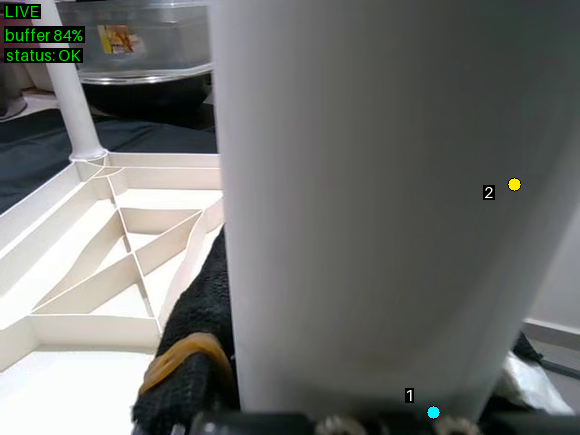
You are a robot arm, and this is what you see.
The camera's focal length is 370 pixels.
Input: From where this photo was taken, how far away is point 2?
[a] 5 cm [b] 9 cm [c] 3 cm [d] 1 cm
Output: a
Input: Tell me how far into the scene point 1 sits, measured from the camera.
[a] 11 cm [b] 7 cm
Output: b
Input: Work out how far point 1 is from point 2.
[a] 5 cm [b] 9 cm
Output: a
